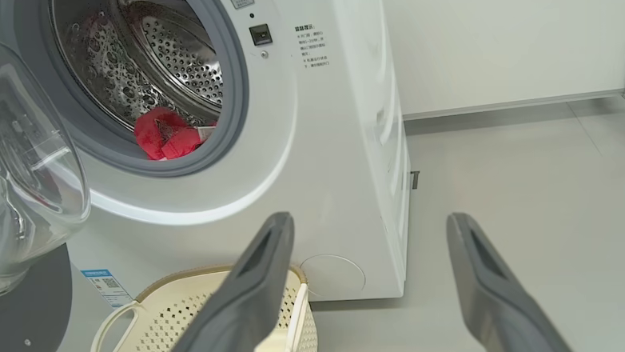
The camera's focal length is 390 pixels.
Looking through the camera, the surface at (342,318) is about 0.577 m away.
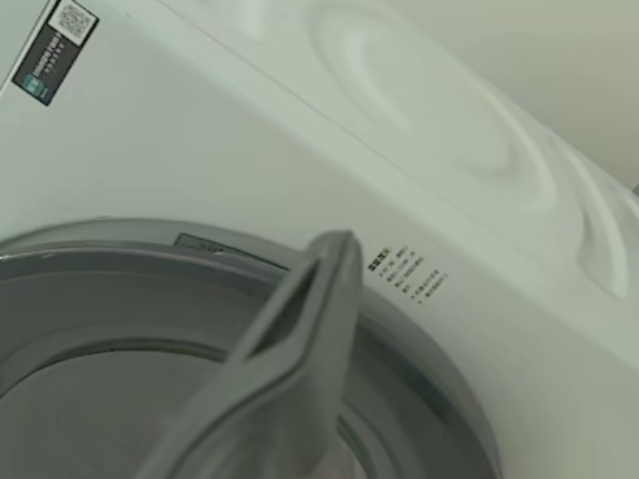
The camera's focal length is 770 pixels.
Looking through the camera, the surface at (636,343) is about 0.455 m away.
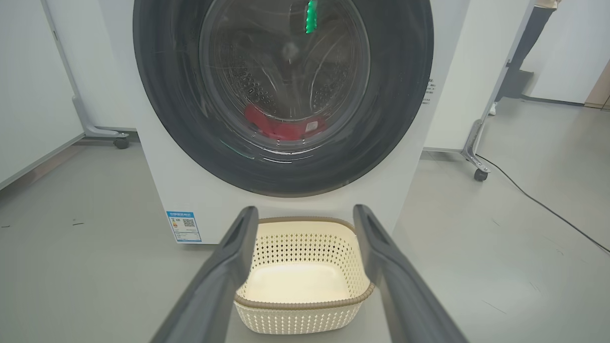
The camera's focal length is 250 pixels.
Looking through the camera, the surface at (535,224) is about 0.747 m away.
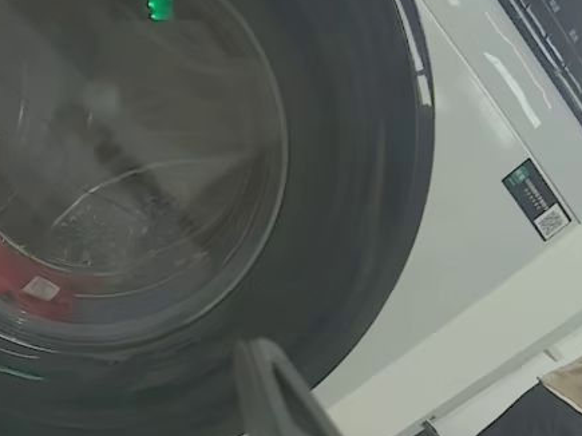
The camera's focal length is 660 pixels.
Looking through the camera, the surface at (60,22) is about 0.362 m away.
